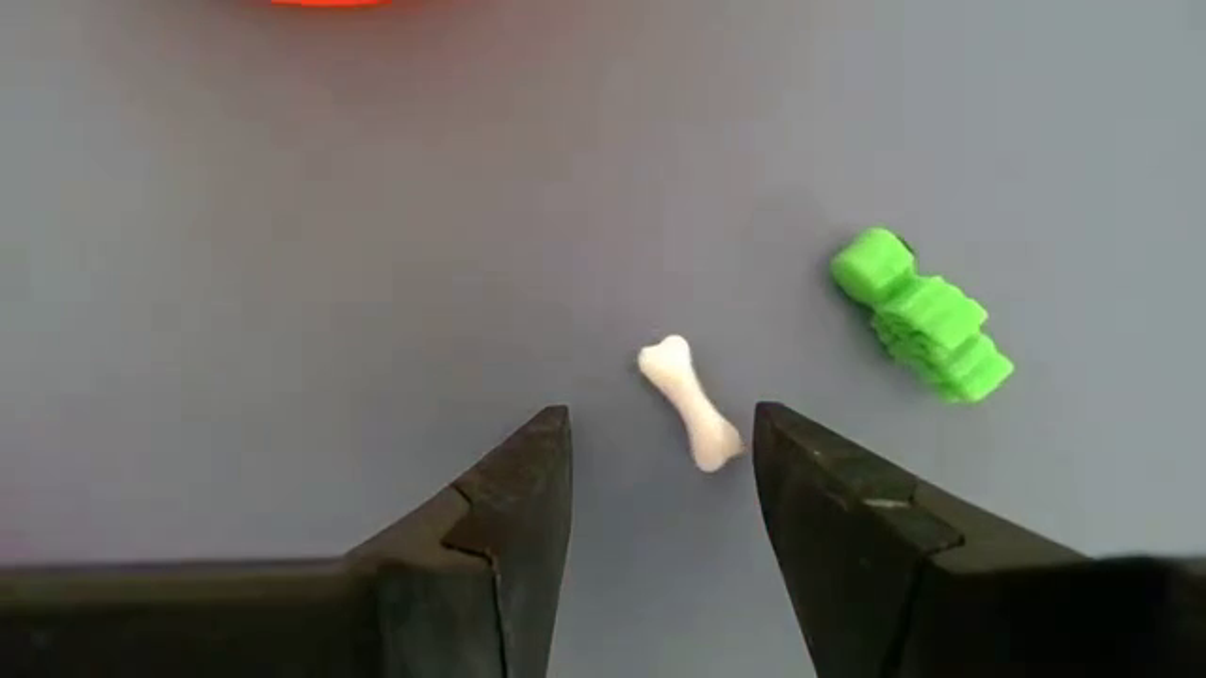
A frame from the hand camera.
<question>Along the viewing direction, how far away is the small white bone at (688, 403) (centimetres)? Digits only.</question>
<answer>10.9</answer>
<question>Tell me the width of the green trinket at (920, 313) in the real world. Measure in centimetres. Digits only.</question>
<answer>1.7</answer>
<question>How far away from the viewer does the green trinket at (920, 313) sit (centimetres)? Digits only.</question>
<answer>10.3</answer>
